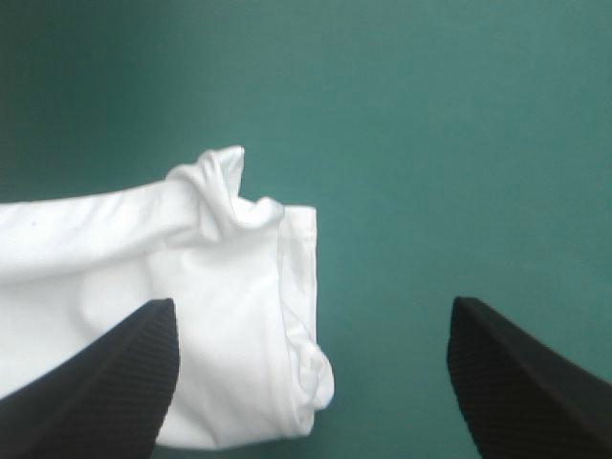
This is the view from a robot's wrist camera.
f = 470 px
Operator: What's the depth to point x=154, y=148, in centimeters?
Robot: 31.0 cm
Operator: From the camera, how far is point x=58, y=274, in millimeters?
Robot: 256 mm
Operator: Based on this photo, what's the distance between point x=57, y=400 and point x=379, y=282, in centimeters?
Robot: 24.1 cm
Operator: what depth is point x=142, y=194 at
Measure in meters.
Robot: 0.259 m
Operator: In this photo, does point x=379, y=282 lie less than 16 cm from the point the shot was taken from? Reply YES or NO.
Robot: NO
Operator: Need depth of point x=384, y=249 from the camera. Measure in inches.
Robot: 12.0 in
